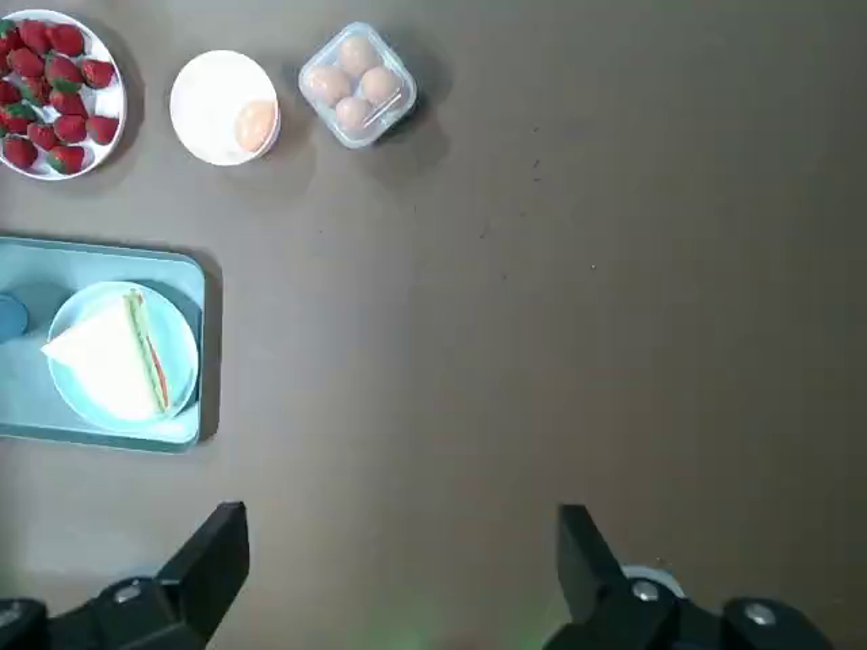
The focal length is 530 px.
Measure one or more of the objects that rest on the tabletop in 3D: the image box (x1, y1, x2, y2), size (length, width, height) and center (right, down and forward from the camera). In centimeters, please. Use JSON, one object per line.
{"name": "clear plastic egg carton", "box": [298, 23, 417, 149], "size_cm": [10.1, 10.1, 5.7], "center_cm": [-7.8, -25.3, 56.9]}
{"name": "white plate", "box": [169, 50, 280, 167], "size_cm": [11.8, 11.5, 3.8], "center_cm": [-22.8, -23.9, 58.7]}

